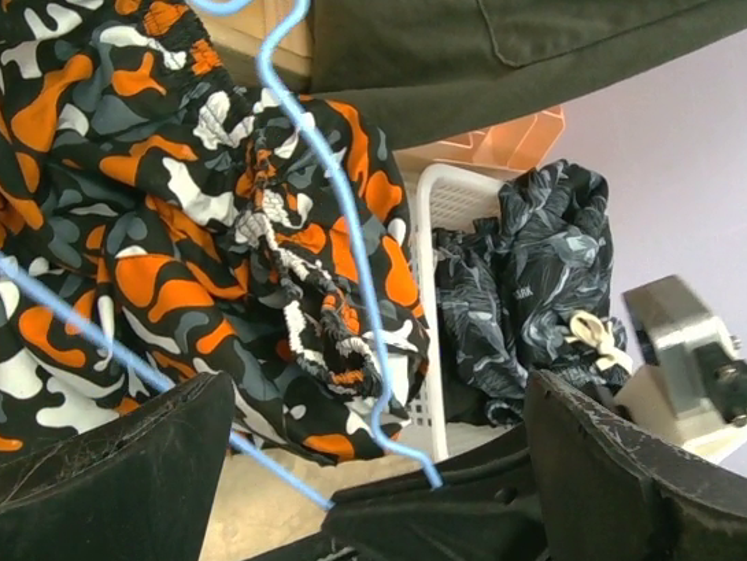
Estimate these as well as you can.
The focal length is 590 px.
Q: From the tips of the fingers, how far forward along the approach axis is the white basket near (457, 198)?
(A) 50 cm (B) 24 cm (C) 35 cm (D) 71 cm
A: (C)
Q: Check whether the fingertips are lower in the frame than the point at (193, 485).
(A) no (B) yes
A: (A)
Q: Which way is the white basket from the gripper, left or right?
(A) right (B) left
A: (A)
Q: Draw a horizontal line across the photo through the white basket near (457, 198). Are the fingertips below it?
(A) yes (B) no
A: (A)
